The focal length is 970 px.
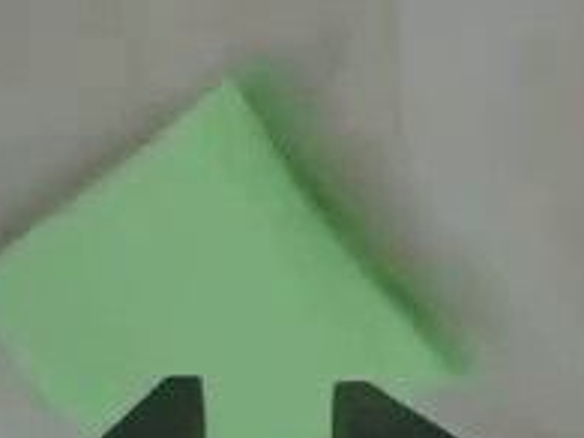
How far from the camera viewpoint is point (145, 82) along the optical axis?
0.565 feet

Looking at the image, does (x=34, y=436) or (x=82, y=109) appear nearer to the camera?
(x=82, y=109)

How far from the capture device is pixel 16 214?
0.179m

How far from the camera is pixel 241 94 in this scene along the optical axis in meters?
0.175

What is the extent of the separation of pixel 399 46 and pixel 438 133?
0.019 meters

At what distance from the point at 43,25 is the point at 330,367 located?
0.085 meters

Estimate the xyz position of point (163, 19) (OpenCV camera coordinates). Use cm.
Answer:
(-2.3, -3.5, 16.8)

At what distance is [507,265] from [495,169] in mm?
21

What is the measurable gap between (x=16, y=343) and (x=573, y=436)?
120mm

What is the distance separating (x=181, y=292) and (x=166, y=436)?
0.329 feet

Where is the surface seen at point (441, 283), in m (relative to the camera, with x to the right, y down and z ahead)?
(0.029, 0.013, 0.197)

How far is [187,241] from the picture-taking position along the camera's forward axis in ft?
0.597

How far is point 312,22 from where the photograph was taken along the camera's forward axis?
0.565 ft

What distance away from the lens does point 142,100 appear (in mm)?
173

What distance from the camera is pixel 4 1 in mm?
163

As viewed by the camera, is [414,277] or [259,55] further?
[414,277]

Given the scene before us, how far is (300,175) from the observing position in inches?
7.06

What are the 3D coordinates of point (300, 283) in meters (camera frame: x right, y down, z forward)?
(0.001, 0.012, 0.185)

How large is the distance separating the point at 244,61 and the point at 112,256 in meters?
0.045

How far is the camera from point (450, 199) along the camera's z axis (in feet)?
0.623
